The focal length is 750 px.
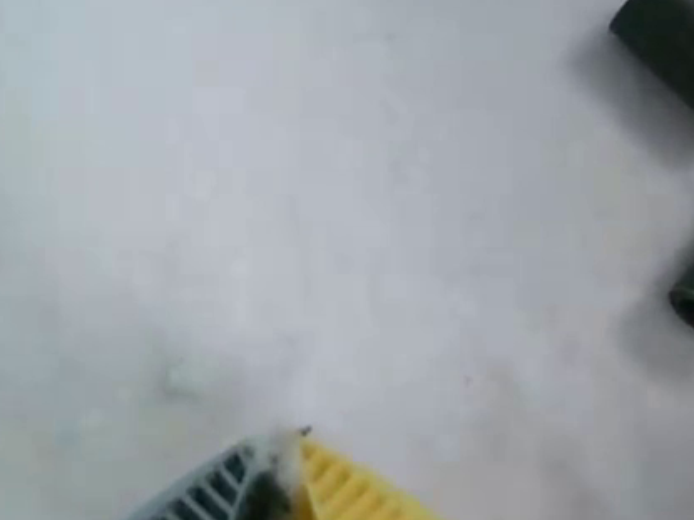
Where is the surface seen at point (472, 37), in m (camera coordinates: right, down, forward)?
(0.028, -0.049, 0.172)

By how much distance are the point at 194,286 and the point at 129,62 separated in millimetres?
54

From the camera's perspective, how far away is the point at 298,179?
0.165 m

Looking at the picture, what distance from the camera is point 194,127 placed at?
16.7 centimetres

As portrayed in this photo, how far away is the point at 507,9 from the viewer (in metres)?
0.174

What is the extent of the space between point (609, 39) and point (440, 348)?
78mm

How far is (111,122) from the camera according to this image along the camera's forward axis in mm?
168

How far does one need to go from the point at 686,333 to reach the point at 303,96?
9.6 cm

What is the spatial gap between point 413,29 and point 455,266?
0.180 feet

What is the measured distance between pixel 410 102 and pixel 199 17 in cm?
5.2

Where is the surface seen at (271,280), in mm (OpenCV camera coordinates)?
(-16, 4, 160)

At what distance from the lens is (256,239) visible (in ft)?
0.532

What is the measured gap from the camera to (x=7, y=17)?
0.573ft

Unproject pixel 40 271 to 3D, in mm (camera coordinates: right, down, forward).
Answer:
(-66, 3, 161)

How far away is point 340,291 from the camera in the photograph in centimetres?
16.0

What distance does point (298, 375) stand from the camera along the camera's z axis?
156 mm

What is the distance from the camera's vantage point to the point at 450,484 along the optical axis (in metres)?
0.153

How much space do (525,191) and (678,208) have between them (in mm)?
32
